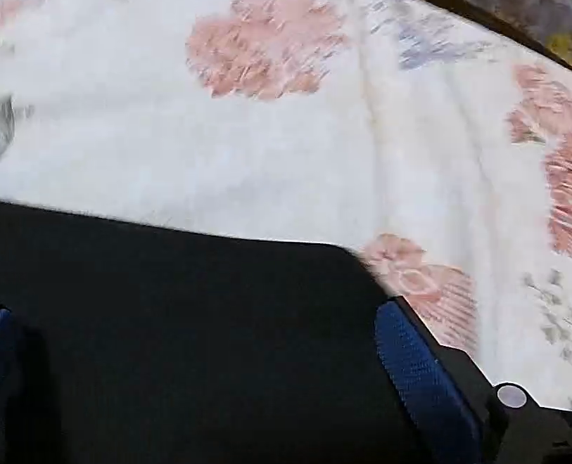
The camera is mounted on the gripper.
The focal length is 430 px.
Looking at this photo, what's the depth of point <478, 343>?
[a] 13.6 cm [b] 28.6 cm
a
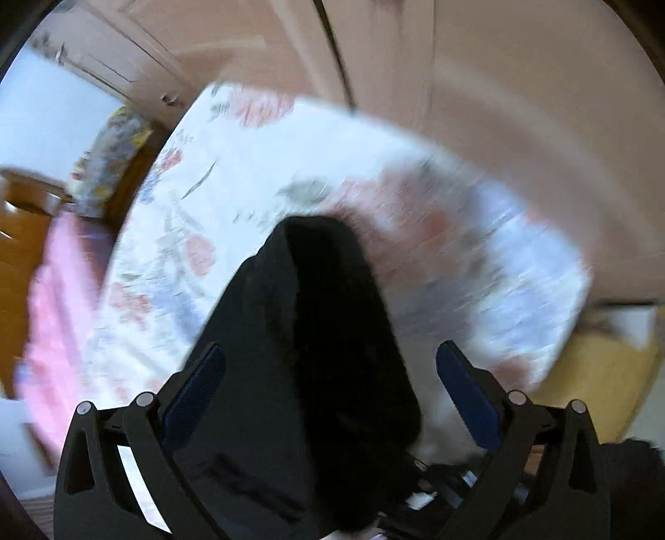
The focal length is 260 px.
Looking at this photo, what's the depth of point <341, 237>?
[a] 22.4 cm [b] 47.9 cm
a
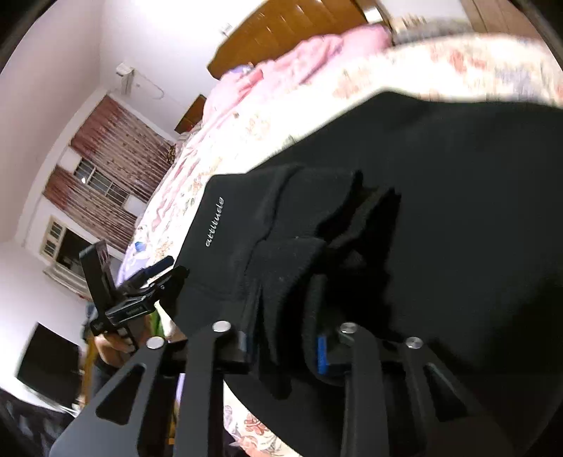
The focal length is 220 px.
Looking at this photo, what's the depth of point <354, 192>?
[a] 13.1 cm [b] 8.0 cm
a
